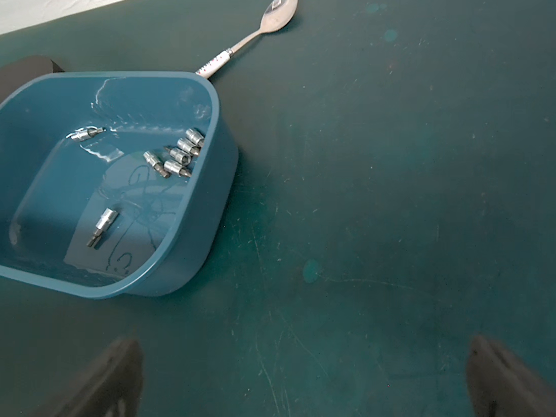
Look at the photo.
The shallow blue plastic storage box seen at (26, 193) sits 36.4cm from the gripper's fingertips.
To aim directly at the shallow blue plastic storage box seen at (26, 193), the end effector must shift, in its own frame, down.
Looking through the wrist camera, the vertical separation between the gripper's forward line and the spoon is 6.8cm up.
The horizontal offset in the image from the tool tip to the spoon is 1.5cm left.
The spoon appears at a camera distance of 37.9cm.
